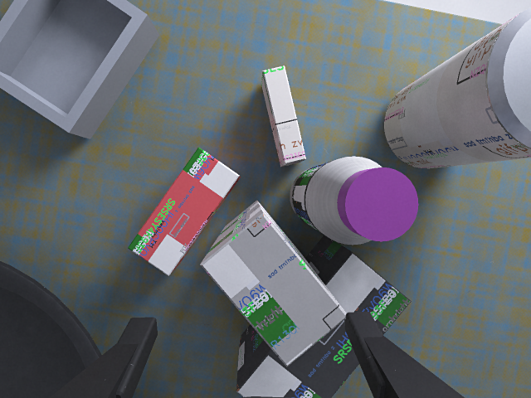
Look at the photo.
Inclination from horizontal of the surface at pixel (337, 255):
90 degrees
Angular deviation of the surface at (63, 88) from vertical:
90 degrees
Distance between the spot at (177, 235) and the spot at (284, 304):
11.6cm
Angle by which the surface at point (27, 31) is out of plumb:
0 degrees
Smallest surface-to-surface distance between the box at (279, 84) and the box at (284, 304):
3.1cm
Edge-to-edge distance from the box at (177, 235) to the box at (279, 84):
3.1cm
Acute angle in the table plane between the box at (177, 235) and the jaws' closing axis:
54 degrees
